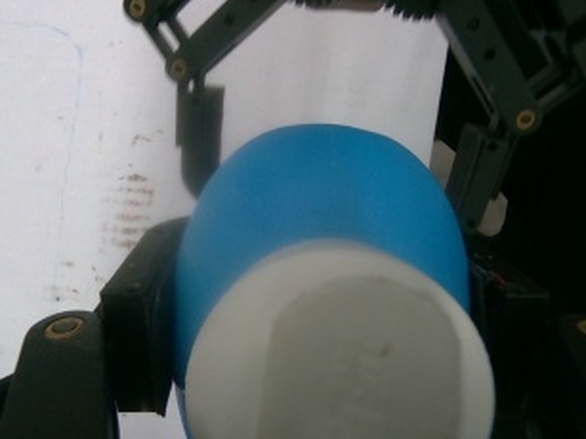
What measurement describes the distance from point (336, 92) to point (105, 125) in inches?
7.75

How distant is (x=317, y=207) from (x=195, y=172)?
0.343ft

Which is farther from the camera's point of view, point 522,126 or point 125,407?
point 522,126

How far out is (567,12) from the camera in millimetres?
129

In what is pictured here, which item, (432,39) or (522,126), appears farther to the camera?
(432,39)

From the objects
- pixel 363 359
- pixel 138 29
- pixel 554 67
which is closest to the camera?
pixel 363 359

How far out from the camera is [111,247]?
1.121ft

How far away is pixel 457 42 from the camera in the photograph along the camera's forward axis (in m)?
0.132

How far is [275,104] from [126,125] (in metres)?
0.127

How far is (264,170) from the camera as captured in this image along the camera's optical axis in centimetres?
7.3

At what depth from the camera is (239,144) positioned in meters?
0.344

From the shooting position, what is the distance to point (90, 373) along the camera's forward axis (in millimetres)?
58

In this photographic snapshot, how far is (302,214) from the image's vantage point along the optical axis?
6.8cm

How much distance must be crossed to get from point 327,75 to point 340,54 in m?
0.021

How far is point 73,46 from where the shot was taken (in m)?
0.337

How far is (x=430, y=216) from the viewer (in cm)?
7.4

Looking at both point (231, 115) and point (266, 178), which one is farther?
point (231, 115)

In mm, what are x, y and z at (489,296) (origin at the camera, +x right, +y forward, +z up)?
(36, 79, -14)

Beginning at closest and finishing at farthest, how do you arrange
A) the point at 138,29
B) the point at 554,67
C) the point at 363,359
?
1. the point at 363,359
2. the point at 554,67
3. the point at 138,29

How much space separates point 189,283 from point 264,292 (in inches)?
0.90

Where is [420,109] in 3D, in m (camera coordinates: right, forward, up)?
(0.104, 0.347, 0.090)

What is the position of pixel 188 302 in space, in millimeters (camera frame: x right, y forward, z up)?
(-20, 75, -15)

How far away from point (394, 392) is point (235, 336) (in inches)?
0.89
